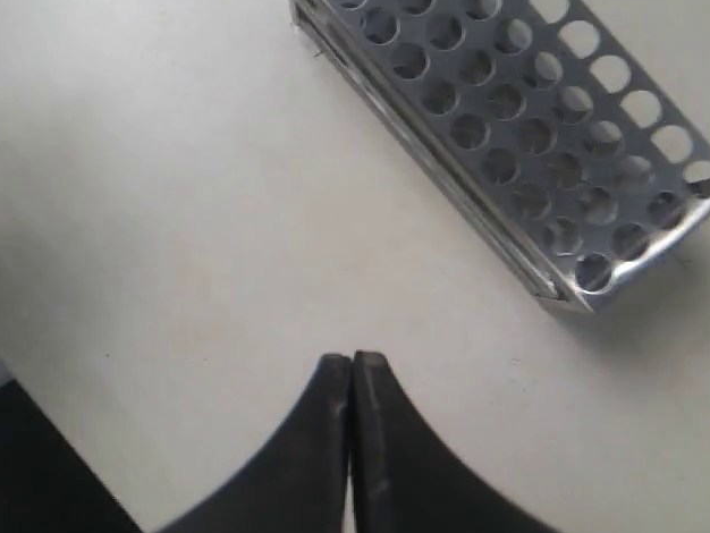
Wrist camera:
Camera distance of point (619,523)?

15.3 inches.

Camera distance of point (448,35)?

12.3 inches.

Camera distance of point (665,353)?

15.5 inches.

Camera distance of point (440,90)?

12.3 inches.

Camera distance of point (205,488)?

15.1 inches.

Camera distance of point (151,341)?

15.2 inches.

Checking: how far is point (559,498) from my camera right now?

15.3 inches.

